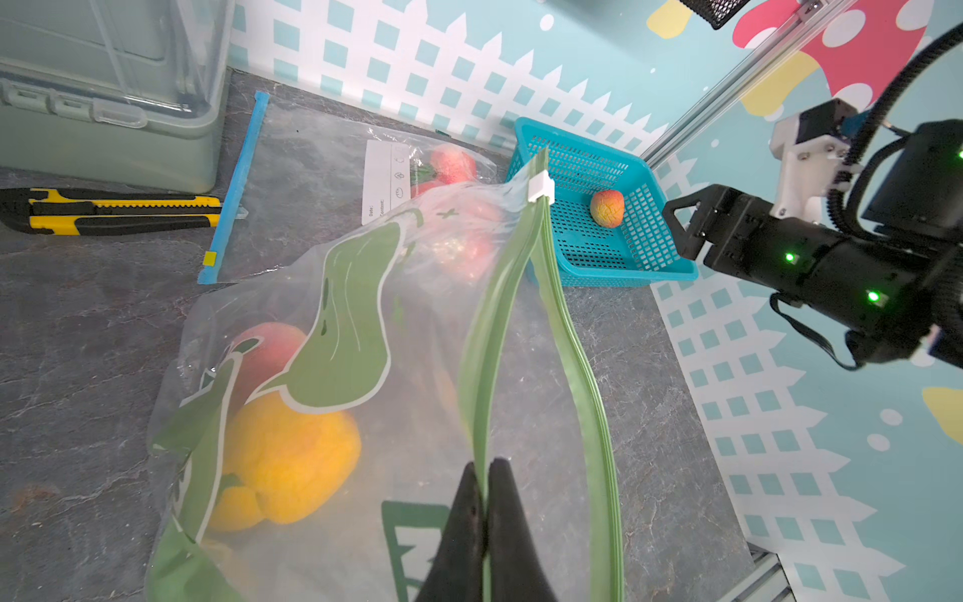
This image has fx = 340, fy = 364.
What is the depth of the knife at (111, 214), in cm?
30.9
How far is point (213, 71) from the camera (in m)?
0.288
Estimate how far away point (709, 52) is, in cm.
59.9
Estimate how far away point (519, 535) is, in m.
0.068
